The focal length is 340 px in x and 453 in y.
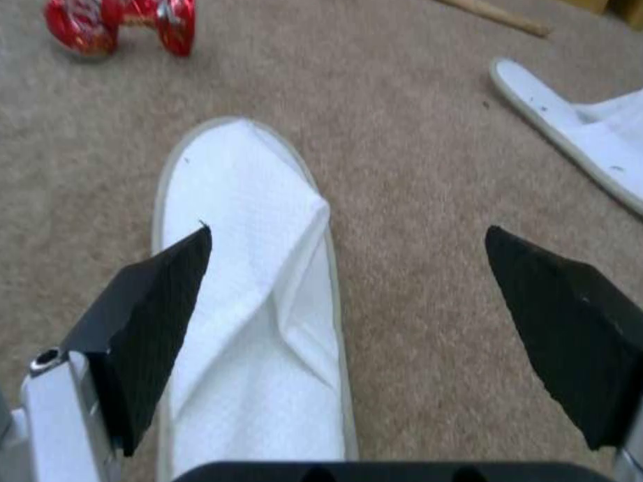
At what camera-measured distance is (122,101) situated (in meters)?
0.285

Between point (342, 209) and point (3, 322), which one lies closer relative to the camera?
point (3, 322)

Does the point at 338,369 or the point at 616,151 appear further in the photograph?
the point at 616,151

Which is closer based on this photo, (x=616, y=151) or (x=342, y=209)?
(x=342, y=209)

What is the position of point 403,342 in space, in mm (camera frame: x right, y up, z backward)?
(53, -49, -217)

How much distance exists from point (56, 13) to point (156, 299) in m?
0.309

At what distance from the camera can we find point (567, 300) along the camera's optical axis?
86mm

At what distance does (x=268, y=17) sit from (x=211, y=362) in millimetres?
363

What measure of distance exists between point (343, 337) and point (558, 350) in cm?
13.1

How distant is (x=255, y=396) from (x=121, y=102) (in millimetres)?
236

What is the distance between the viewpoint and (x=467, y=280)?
25.6 cm

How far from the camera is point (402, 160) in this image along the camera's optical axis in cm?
31.9

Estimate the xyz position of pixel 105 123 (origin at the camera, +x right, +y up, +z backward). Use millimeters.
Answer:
(-172, 71, -267)

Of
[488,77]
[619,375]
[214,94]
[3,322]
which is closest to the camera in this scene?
[619,375]

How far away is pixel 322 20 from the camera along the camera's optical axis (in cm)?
44.7

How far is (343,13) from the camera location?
47.5 cm

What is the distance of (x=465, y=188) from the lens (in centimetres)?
31.5

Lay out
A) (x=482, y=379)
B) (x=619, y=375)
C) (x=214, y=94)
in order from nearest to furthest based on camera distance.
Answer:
(x=619, y=375) < (x=482, y=379) < (x=214, y=94)

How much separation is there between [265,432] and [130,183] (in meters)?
0.173

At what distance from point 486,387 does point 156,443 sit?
191 mm

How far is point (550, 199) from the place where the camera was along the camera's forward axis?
13.17 inches

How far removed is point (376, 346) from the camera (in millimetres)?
212

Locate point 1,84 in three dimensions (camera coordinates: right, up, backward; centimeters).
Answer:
(-25.5, 9.4, -26.7)
